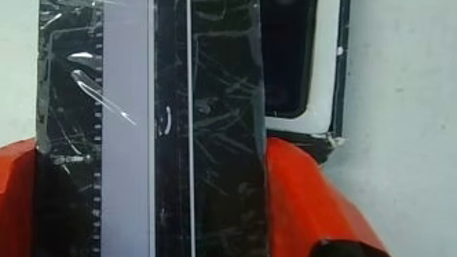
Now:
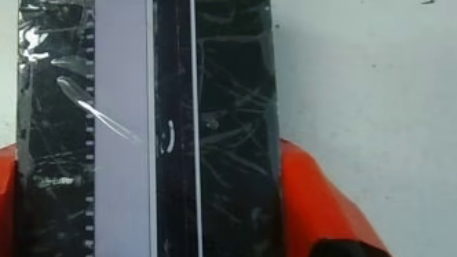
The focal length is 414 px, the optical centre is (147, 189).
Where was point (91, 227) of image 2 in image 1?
moved
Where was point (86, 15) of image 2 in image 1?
moved
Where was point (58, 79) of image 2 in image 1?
moved
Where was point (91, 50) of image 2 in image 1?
moved
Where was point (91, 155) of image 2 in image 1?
moved
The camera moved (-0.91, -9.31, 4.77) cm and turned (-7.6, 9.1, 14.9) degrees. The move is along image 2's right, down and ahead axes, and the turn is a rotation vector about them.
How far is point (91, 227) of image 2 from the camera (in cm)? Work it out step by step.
Match in image 1: it moved, so can't triangulate
Depth by eye ≈ 10.0 cm
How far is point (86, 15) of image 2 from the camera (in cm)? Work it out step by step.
Match in image 1: it moved, so can't triangulate
Depth by eye ≈ 10.6 cm
